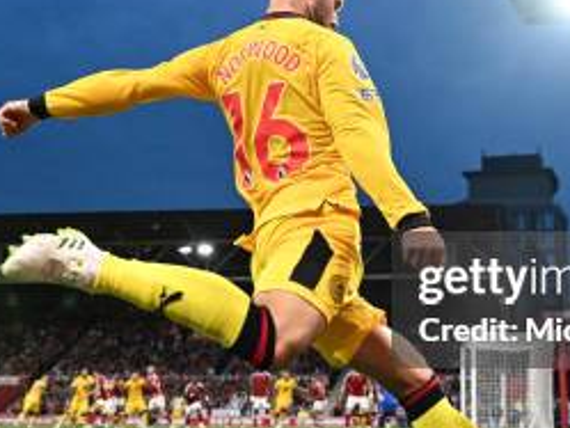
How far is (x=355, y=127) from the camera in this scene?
13.5 ft

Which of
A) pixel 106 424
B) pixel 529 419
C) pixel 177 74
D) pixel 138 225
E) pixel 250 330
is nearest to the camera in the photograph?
pixel 250 330

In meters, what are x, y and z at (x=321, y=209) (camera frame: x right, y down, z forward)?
(0.13, -0.02, 4.19)

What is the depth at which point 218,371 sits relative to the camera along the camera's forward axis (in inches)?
1935

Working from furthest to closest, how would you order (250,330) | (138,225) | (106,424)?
(138,225), (106,424), (250,330)

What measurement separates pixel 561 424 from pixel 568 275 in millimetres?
4177

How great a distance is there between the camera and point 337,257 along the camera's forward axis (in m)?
4.18

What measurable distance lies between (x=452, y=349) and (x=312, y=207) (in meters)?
33.8

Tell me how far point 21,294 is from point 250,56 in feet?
170

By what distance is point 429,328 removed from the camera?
1476 inches

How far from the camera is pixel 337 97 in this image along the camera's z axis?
4.16m

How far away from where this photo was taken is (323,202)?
421 centimetres

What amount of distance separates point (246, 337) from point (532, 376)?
27488mm

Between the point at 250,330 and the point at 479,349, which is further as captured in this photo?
the point at 479,349

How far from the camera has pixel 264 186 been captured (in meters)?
4.36

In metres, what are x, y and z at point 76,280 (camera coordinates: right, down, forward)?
(-0.70, 0.22, 3.92)

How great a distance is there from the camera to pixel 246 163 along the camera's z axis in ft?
14.6

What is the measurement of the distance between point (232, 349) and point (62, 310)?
169 ft

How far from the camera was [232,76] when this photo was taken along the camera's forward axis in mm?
4470

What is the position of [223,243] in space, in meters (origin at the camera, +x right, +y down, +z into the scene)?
(-2.50, 1.19, 47.34)

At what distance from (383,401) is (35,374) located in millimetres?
21448

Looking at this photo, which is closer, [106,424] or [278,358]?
[278,358]

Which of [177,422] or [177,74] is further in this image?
[177,422]
